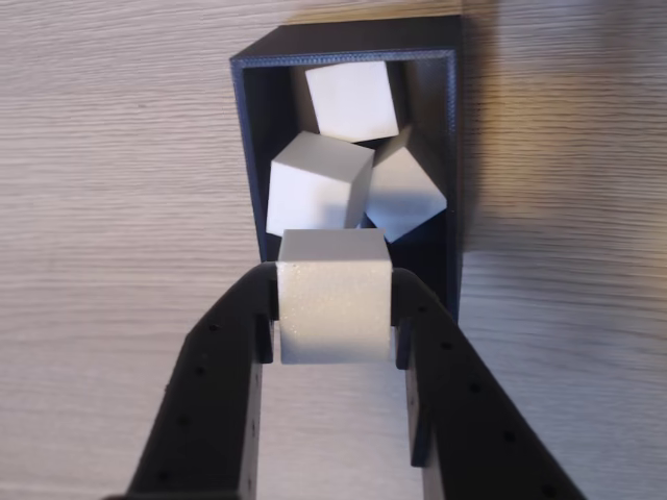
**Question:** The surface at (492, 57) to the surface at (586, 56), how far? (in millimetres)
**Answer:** 35 mm.

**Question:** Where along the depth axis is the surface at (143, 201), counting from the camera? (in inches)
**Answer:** 7.2 in.

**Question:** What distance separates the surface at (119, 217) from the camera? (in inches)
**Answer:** 7.4 in.

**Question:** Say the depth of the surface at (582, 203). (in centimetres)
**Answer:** 16.0 cm.

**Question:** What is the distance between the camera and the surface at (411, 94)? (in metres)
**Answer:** 0.155 m.

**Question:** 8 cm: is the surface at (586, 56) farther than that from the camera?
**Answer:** Yep.

